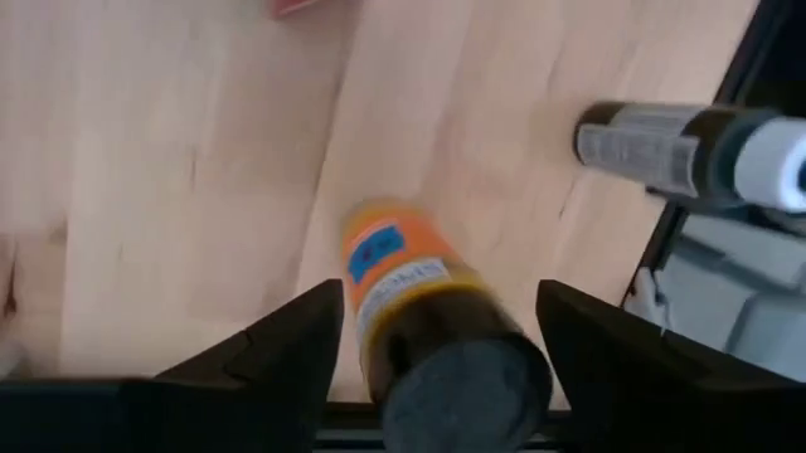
> State which way the black-capped bottle at (681, 150) must move sideways for it to be horizontally centred in the photo.
left
> If you use the dark cap at (464, 393) as a reference, is the black-capped bottle at (681, 150) on the left or the right in the photo?
right
> Taking the dark cap at (464, 393) as the reference, is the black-capped bottle at (681, 150) farther or closer from the camera's point of view?
farther
> For the gripper to reach the dark cap at (464, 393), is the correct image-space direction down or up?
down
> Judging by the image, which way, down or up, should the dark cap at (464, 393) go to reach the black-capped bottle at (681, 150)?
up
